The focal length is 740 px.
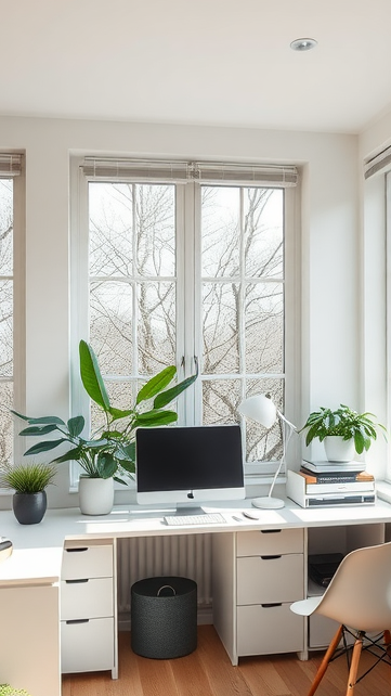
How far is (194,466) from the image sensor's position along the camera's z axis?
3.63m

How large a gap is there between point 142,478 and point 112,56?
6.14 ft

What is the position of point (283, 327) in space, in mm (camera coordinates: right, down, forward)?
(500, -111, 4230)

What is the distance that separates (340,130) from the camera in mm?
4131

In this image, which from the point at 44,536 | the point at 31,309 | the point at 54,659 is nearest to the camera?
the point at 54,659

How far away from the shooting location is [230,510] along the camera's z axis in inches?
144

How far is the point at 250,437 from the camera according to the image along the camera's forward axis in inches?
164

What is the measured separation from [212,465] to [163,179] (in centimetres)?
156

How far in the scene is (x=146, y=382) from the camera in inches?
158

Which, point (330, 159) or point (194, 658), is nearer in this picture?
point (194, 658)

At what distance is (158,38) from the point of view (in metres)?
3.01

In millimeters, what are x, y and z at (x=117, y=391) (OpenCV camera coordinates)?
(-421, 241, 4033)

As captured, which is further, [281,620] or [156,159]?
[156,159]

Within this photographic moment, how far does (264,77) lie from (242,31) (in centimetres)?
47

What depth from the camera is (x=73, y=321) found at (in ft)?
13.1

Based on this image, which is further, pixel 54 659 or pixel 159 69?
pixel 159 69

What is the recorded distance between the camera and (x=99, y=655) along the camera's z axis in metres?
3.29

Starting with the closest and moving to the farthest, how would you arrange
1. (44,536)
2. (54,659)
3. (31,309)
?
1. (54,659)
2. (44,536)
3. (31,309)

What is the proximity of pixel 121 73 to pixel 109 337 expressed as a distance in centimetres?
134

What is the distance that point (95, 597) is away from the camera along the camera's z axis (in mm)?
3277

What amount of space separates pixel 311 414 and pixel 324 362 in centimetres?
37

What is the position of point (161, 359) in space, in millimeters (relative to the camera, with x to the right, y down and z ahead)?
(-183, 66, 4090)

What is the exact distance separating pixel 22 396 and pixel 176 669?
158 cm
